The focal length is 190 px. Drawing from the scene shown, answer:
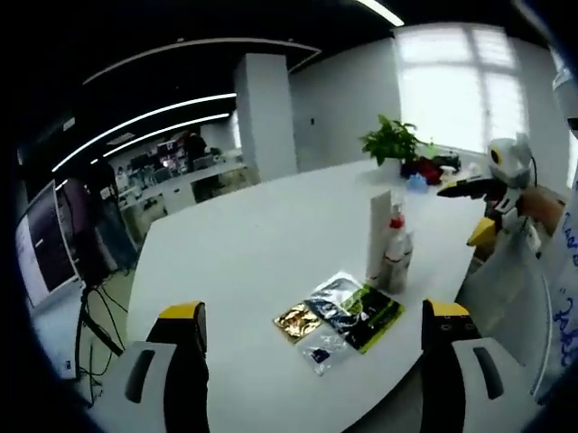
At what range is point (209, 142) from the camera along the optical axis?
13.792ft

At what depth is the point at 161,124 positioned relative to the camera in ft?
10.46

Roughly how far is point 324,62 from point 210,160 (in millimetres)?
2631

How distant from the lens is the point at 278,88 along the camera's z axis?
2.29 metres

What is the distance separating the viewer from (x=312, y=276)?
39.8cm

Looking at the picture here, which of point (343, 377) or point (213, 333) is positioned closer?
point (343, 377)

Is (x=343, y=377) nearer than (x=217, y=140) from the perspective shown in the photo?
Yes

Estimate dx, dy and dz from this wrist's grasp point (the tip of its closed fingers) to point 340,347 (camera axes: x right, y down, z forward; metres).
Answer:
(0.052, 0.138, 0.117)

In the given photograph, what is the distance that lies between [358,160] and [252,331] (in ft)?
9.02

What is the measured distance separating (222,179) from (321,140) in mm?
1760

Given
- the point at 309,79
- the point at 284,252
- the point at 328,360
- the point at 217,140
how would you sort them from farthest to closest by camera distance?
the point at 217,140 > the point at 309,79 > the point at 284,252 > the point at 328,360

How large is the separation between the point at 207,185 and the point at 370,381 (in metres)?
3.24

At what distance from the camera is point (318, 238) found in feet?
1.75

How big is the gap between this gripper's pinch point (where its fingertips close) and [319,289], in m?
0.25

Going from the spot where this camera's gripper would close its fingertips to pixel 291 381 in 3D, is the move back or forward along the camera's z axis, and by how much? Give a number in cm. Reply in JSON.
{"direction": "forward", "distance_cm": 7.2}

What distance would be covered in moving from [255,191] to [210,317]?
82.6 centimetres

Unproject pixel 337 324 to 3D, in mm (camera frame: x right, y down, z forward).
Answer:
(50, 167, 280)

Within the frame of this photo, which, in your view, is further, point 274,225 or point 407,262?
point 274,225

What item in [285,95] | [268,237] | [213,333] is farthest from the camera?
[285,95]

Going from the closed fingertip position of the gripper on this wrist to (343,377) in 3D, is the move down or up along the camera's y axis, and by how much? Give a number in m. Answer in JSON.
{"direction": "down", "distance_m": 0.161}

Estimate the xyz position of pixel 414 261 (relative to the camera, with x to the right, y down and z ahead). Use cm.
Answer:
(25.0, 9.0, 39.1)

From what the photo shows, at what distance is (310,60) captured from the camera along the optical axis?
243.3 centimetres

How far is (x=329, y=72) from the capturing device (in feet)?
7.56

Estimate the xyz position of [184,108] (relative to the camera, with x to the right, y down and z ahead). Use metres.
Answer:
(-3.036, -2.828, 3.399)

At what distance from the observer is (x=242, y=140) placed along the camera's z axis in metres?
2.69

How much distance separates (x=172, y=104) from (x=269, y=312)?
15.133 feet

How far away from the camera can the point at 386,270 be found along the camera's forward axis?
0.30 meters
